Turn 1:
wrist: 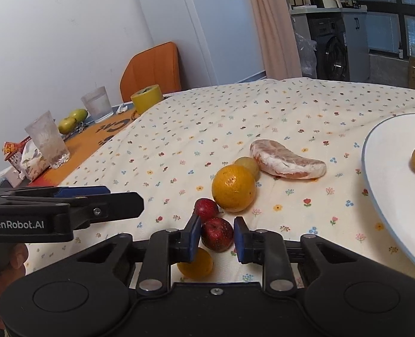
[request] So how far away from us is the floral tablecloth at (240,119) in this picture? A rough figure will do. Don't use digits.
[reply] thirty-three centimetres
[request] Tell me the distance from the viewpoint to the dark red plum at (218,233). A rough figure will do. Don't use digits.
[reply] fourteen centimetres
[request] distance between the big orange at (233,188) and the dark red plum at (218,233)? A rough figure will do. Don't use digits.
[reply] five centimetres
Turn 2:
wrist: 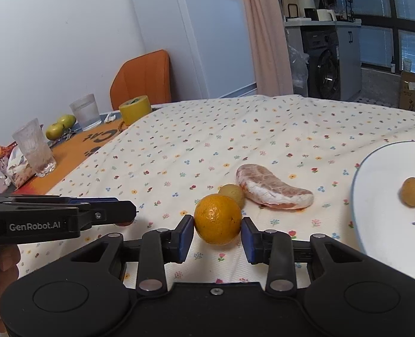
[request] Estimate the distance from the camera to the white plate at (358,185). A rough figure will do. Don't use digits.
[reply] fifteen centimetres
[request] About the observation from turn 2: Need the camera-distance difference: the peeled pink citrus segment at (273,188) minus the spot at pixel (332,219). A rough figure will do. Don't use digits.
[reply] three centimetres
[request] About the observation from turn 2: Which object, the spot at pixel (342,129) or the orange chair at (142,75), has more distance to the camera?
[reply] the orange chair at (142,75)
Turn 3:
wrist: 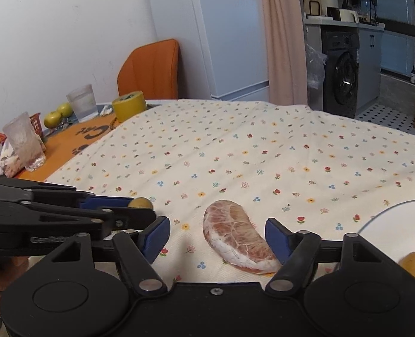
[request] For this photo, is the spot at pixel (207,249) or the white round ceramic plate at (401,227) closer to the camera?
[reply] the white round ceramic plate at (401,227)
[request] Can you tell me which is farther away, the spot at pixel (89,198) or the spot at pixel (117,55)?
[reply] the spot at pixel (117,55)
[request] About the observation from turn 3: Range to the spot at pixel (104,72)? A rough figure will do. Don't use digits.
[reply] one hundred eleven centimetres
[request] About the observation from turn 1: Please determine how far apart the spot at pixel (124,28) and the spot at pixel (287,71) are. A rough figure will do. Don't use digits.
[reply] one hundred one centimetres
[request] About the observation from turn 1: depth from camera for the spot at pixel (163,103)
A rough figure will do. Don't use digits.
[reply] forty-eight centimetres
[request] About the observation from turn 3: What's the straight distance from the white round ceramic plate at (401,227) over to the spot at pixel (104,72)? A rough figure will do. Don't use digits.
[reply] one hundred thirty-nine centimetres
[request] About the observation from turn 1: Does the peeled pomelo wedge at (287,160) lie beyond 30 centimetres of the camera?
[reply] no
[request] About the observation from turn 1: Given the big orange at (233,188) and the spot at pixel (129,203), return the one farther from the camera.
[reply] the big orange at (233,188)
